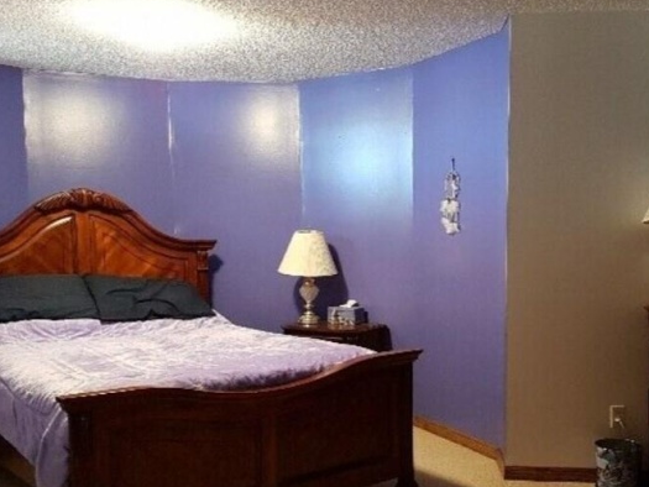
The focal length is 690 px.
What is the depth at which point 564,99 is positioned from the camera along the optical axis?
327 cm

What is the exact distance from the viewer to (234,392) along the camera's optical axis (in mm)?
2624

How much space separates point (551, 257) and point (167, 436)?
6.37ft

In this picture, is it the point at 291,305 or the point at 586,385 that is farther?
the point at 291,305

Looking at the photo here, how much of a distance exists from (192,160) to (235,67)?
2.50ft

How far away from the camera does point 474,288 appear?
12.5 feet

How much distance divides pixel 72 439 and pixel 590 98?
2656 millimetres

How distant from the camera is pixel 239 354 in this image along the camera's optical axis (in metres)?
3.19

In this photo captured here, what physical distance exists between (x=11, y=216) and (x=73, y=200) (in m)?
0.38

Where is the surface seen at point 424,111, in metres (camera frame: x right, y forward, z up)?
(0.62, 4.27, 0.81)

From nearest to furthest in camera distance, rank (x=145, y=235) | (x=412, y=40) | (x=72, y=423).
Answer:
(x=72, y=423) < (x=412, y=40) < (x=145, y=235)

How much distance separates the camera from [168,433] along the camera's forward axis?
2.48 metres

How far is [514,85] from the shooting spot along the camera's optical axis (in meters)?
3.32

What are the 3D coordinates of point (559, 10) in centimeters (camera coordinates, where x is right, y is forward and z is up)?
(111, 323, 110)

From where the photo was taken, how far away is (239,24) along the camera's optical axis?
3559 millimetres

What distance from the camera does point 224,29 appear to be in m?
3.65

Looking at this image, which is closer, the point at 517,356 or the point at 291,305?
the point at 517,356

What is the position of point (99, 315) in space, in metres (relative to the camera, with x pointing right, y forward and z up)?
(-1.30, 4.10, -0.42)

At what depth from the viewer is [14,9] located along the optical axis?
336 centimetres

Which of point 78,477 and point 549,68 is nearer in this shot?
point 78,477

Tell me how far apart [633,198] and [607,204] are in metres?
0.12

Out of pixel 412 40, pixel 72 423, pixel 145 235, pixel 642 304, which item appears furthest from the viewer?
pixel 145 235

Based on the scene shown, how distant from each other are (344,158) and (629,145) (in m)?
2.06
